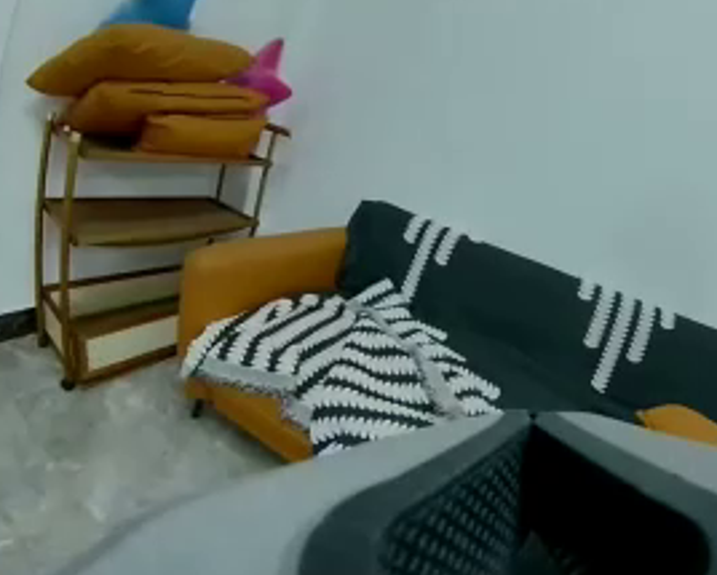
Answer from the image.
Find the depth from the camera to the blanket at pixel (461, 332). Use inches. It's 46.3 in away.
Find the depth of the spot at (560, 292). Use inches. It's 42.4 in away.
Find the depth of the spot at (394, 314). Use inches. It's 45.2 in away.
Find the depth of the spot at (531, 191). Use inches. It's 44.0 in away.
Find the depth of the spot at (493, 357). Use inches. It's 42.4 in away.
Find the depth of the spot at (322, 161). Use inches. It's 59.9 in away.
